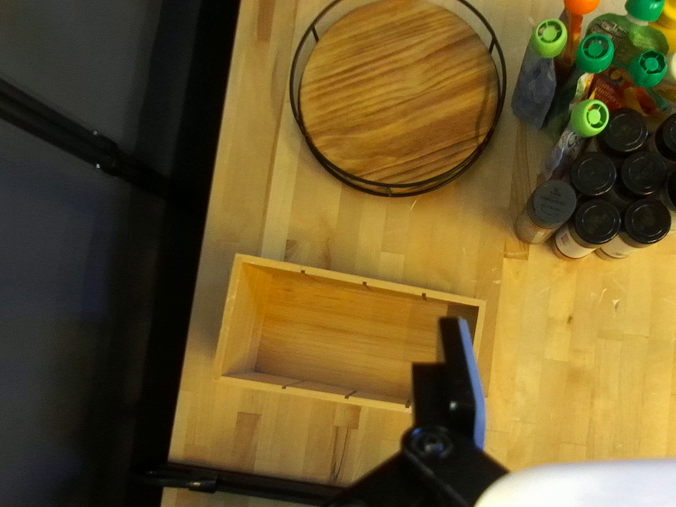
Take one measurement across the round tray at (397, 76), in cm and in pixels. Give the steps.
Real size ≈ 24.7 cm
Edges: (290, 98), (504, 98)
Apparent size = 504 - 290 = 214 px
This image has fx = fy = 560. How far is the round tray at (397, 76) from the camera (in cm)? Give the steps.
Depth = focal length × real size / apparent size = 560 × 24.7 / 214 = 64.6 cm
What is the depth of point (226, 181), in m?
0.67
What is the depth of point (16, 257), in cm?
59.0
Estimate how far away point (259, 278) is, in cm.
59.4
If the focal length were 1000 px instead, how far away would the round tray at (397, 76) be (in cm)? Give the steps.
Depth = focal length × real size / apparent size = 1000 × 24.7 / 214 = 115.4 cm
